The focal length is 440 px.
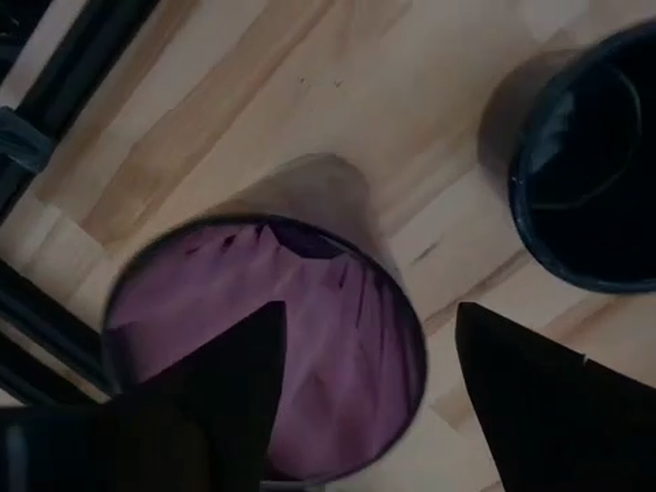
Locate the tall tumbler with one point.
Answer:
(334,353)

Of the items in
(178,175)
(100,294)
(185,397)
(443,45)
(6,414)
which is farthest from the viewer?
(100,294)

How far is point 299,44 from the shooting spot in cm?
21.9

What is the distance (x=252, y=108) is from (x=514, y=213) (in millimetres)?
144

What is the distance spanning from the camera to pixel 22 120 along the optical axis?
222 millimetres

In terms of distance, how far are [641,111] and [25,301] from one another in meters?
0.36

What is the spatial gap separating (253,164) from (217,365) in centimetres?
18.6

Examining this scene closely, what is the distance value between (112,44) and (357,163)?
134 millimetres

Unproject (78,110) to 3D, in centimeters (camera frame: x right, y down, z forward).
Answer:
(-13.1, -7.2, 23.5)

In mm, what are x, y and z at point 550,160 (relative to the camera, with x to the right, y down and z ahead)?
(118, -45, 230)

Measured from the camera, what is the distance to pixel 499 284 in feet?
0.86

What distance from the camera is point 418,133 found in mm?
232

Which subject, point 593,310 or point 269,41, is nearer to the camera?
point 269,41

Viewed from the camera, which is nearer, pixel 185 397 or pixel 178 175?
pixel 185 397

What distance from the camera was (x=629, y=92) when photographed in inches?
8.32

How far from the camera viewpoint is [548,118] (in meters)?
0.14

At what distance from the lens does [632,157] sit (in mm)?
222

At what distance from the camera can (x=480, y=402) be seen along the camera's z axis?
0.09 meters
